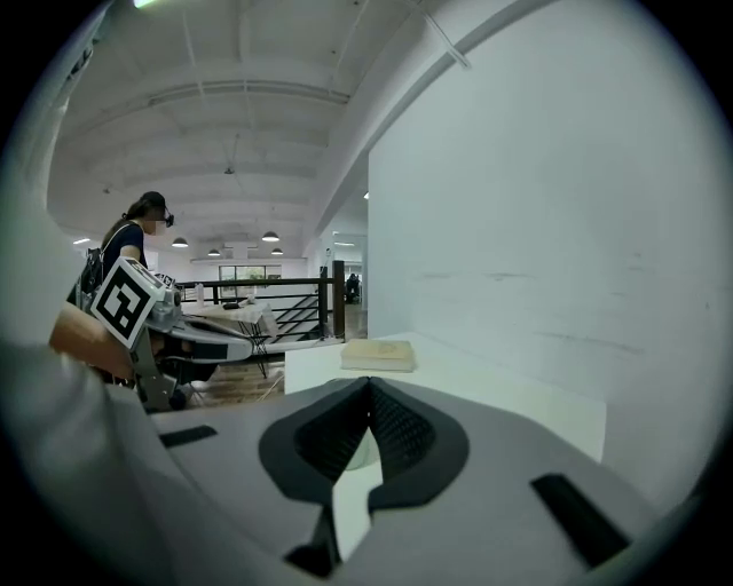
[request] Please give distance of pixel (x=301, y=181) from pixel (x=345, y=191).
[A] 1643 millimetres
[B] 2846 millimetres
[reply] [B] 2846 millimetres
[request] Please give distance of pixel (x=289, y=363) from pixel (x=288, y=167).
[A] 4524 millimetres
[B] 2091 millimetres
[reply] [A] 4524 millimetres
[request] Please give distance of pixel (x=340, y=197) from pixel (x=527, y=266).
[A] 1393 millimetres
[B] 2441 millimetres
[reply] [B] 2441 millimetres
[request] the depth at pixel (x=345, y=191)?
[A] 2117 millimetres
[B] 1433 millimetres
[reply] [A] 2117 millimetres
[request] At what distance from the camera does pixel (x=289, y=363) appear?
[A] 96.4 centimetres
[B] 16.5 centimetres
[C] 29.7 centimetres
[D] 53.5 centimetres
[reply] [D] 53.5 centimetres
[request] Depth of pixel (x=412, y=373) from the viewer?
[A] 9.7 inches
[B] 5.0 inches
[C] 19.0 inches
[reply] [C] 19.0 inches
